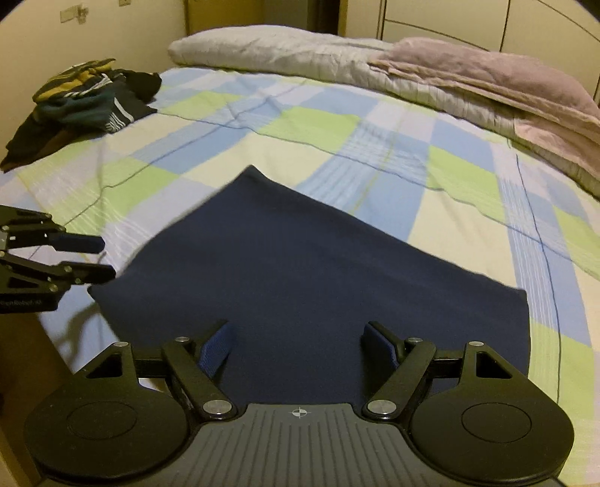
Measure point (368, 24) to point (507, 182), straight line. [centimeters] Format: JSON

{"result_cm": 183.7}

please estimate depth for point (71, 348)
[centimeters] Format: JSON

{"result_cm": 17.3}

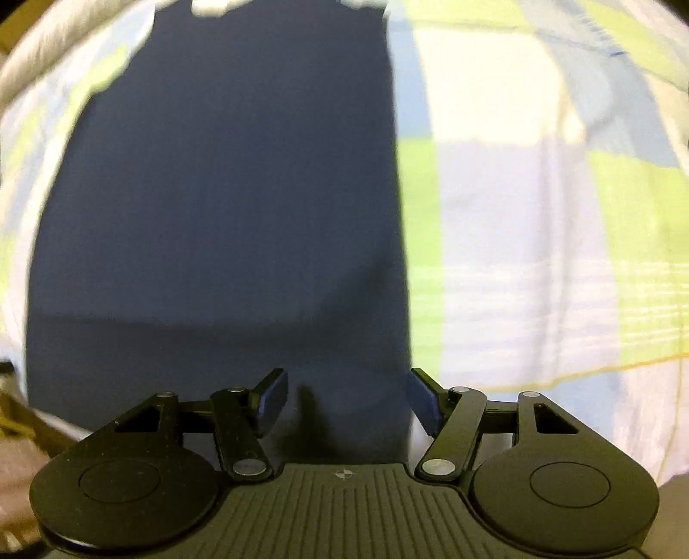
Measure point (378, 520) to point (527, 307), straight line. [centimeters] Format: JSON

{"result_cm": 19.3}

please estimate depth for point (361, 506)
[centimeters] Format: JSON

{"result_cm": 4.7}

